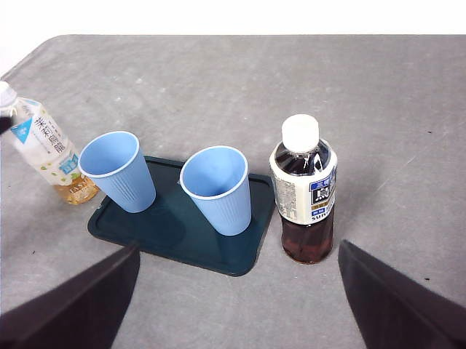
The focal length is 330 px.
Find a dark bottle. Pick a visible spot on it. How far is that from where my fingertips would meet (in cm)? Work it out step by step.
Where the fingertips would meet: pixel (241, 252), depth: about 12.3 cm
Dark bottle: pixel (306, 197), depth: about 30.2 cm
Ahead = object depth - fingertip depth = 30.2 - 12.3 = 17.9 cm
Right of the fingertips: about 6.1 cm
Down from the fingertips: about -0.7 cm
Distance = sqrt(ahead^2 + right^2 + down^2) = sqrt(17.9^2 + 6.1^2 + (-0.7)^2) = 18.9 cm
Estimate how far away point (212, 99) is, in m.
0.654
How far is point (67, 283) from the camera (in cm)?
9.1
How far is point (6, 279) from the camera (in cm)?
47.0
